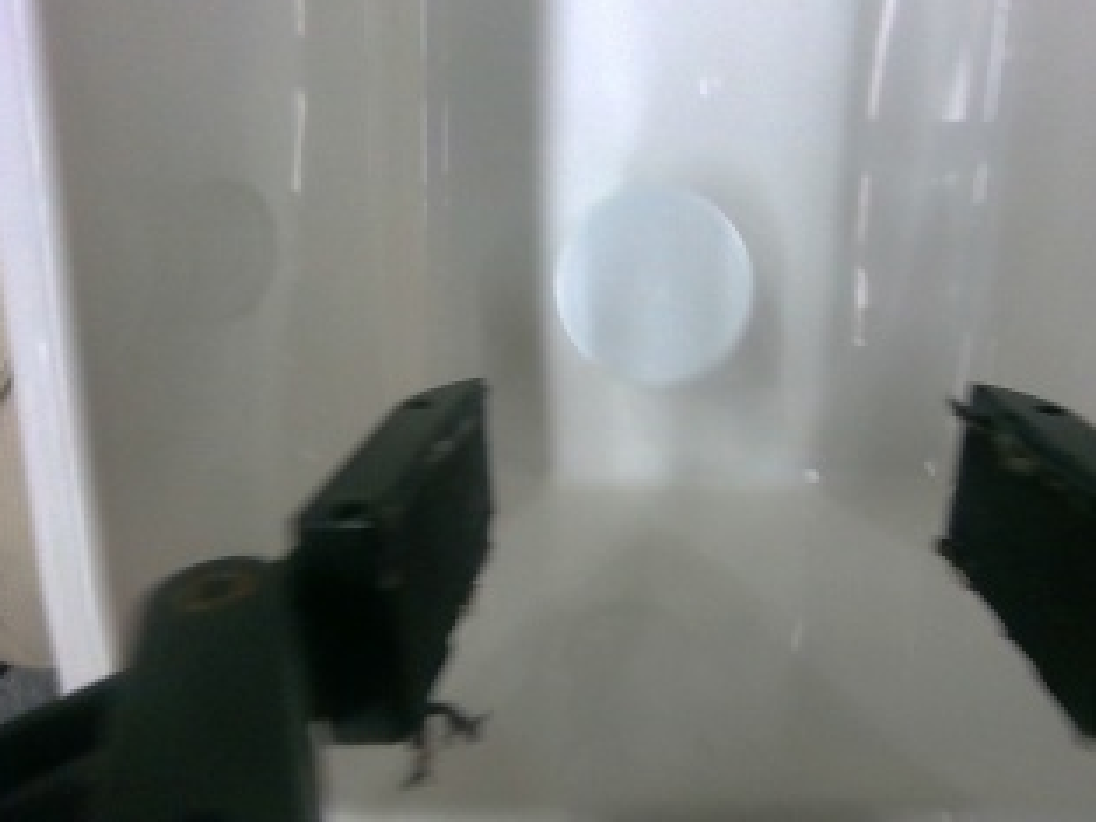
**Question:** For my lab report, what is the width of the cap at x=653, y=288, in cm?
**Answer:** Looks like 5.5 centimeters.

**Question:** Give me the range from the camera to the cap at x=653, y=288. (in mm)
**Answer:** The cap at x=653, y=288 sits about 211 millimeters away.

